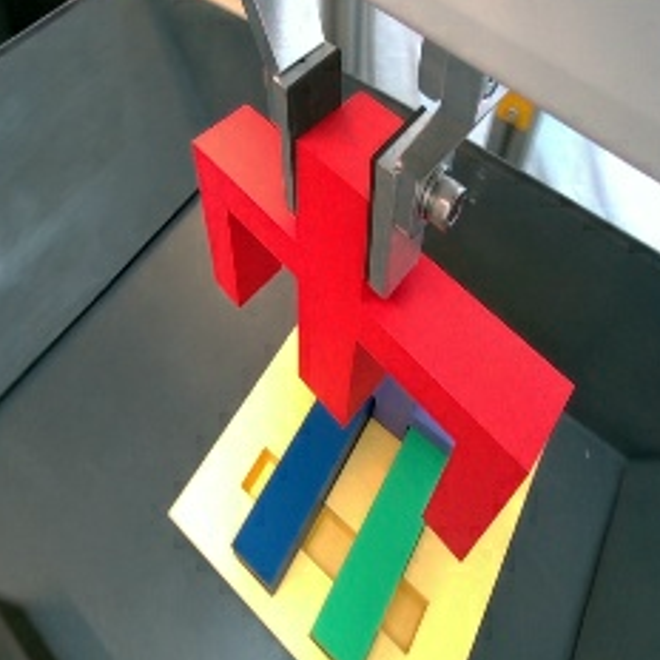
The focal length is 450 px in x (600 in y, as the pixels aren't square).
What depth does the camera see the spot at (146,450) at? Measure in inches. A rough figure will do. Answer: 17 inches
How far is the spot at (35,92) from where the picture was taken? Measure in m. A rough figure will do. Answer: 0.47 metres
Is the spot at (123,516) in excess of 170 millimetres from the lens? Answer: yes
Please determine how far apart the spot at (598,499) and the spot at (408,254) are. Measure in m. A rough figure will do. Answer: 0.39 metres
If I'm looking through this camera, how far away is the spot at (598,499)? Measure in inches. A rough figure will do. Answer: 16 inches
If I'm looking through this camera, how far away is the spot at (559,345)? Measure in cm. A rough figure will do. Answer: 42 centimetres
